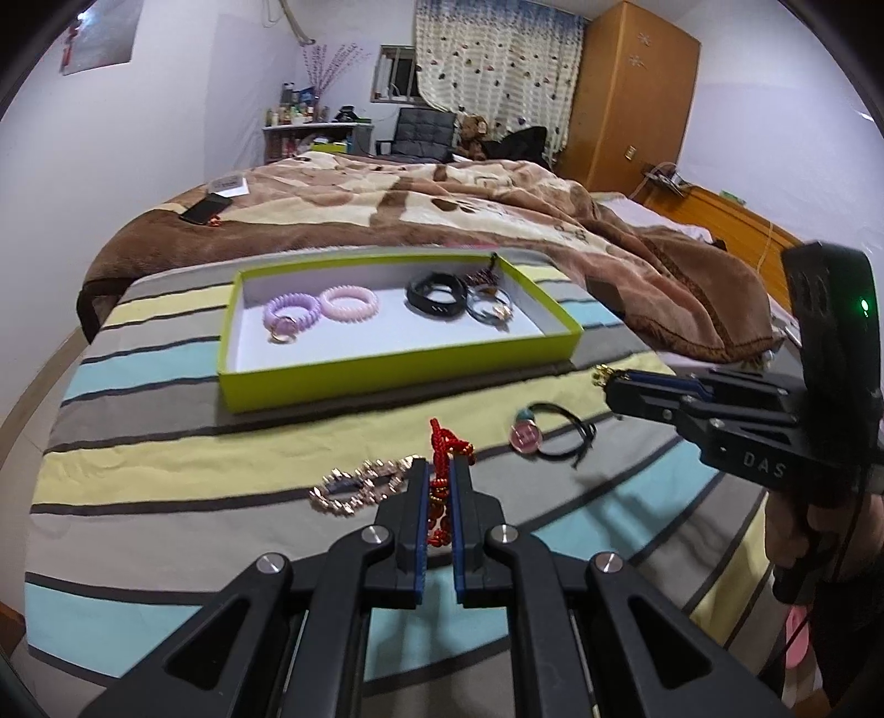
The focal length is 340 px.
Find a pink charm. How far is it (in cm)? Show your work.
Pixel: (526, 437)
Endpoints: (525, 420), (525, 454)
Apparent span = 454 - 420 = 34 px
Physical span: about 2.1 cm
Distance from the camera = focal length * physical span / apparent span = 340 * 2.1 / 34 = 21.0 cm
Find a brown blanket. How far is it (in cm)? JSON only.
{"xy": [685, 295], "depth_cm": 64.9}
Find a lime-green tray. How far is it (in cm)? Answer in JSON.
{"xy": [268, 387], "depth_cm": 18.4}
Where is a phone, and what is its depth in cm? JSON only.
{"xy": [210, 205], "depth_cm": 62.6}
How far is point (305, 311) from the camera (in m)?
0.282
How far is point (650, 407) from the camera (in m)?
0.145
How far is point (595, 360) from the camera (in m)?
0.293
